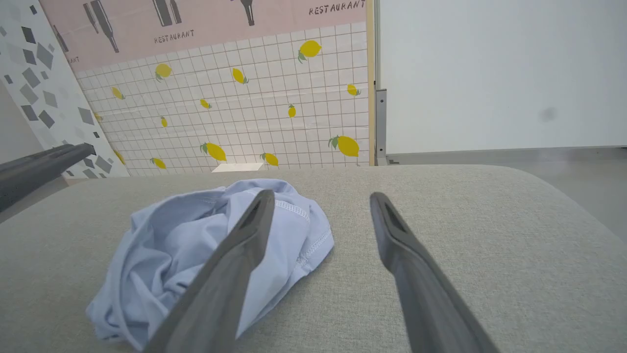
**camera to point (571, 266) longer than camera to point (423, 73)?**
No

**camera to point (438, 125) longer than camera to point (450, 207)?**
Yes

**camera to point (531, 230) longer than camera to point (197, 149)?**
No

